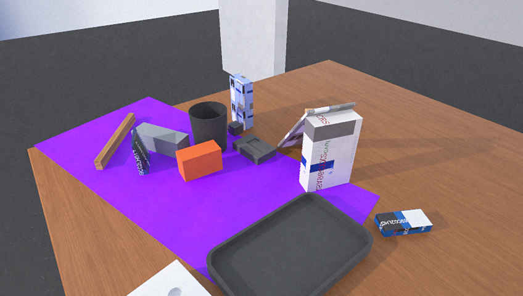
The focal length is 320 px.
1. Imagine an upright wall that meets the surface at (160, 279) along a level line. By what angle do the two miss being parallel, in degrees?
90
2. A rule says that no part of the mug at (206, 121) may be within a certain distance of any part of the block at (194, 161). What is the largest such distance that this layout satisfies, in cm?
0.9
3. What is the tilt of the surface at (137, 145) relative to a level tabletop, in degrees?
77
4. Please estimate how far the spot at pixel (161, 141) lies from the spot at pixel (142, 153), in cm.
4.4
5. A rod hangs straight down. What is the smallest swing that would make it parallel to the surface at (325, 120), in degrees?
90
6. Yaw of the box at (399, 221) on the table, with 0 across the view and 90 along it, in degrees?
9
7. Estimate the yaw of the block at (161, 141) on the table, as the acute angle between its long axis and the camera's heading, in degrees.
66
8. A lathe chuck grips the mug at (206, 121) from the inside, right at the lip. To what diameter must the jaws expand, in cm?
6.8
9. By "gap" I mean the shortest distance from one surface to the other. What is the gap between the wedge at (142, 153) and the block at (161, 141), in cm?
1.1
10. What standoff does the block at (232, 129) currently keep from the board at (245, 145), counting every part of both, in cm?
3.0
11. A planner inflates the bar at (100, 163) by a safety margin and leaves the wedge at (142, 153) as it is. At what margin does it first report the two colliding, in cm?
5.6
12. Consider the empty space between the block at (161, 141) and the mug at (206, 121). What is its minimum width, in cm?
0.8
